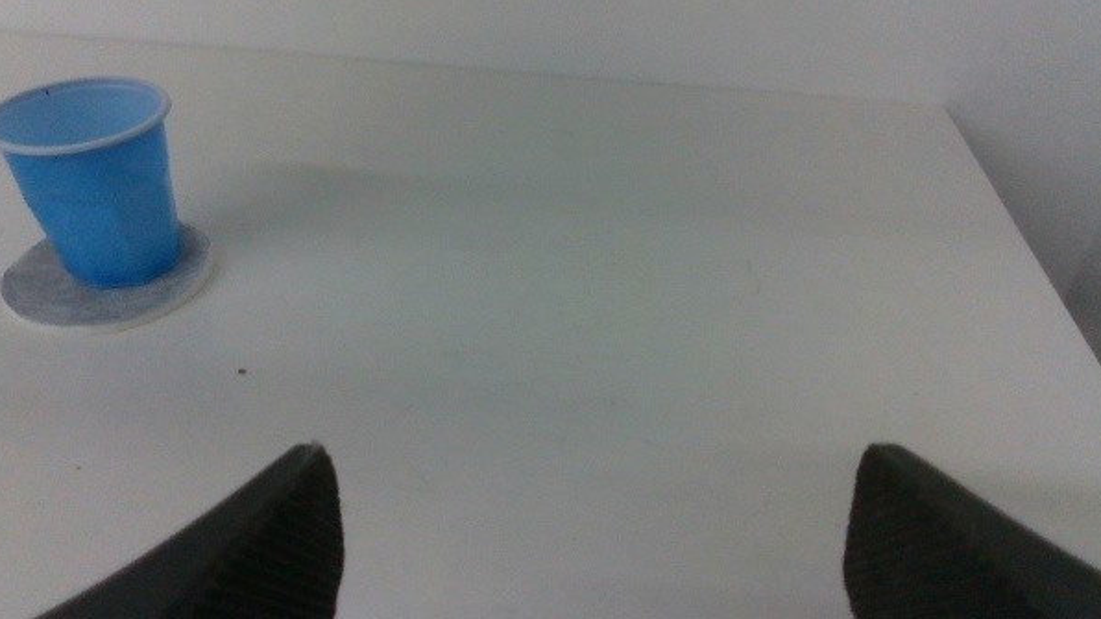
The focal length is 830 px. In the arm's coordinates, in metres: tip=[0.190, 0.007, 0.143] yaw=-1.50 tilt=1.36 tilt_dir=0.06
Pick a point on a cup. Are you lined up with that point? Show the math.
Cup: pixel (91, 180)
Spot straight below the gripper: below the image
Gap right in the image ≈ -0.190 m
Gap up in the image ≈ 0.225 m
Image right, in the arm's axes = (cos(yaw), sin(yaw)) = (cos(-1.50), sin(-1.50)) = (0.071, -0.997)
Image up, in the arm's axes = (-sin(yaw), cos(yaw)) = (0.997, 0.071)
Move = gap right × image right + gap up × image up = -0.190 × (0.071, -0.997) + 0.225 × (0.997, 0.071) = (0.211, 0.205) m
New position = tip + move = (0.190, 0.007) + (0.211, 0.205) = (0.401, 0.212) m
Distance to move = √(0.211² + 0.205²) = 0.294 m
Lined up (within 0.02 m)? 0.294 ≥ 0.02, so no
